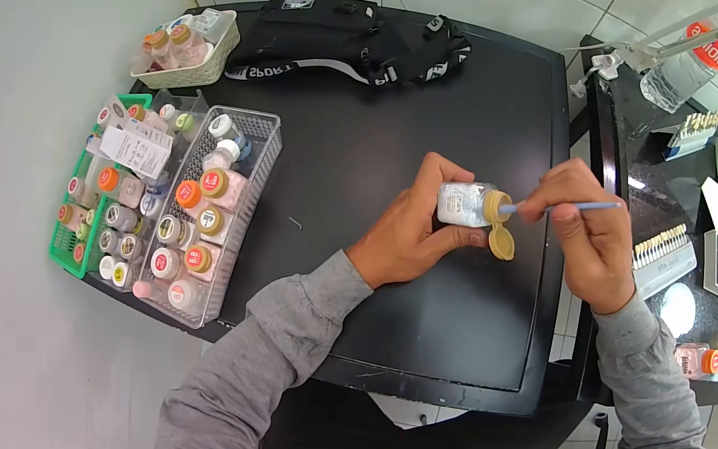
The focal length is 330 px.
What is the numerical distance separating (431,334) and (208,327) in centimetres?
27.8

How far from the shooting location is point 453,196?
0.294 meters

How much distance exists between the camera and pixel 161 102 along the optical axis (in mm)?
425

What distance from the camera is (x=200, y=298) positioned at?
33.0cm

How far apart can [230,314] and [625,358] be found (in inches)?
17.88

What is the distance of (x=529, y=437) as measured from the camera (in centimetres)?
42.1

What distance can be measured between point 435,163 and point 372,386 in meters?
0.253

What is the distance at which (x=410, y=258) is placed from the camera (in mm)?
306

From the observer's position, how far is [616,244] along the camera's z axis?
192 mm

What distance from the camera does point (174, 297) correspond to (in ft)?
1.041

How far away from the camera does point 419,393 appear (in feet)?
1.116

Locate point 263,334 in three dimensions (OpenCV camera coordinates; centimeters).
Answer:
(-9.8, 10.7, 30.9)

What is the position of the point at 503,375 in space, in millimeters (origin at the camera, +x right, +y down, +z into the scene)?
(171, 180, 338)

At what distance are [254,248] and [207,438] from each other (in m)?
0.256

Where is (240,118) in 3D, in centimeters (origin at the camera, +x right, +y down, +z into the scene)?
(-16.0, -14.3, 40.9)

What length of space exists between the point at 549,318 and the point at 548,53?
46.5 cm

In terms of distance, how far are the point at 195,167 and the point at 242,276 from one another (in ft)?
0.520

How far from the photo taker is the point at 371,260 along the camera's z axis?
31.6 centimetres
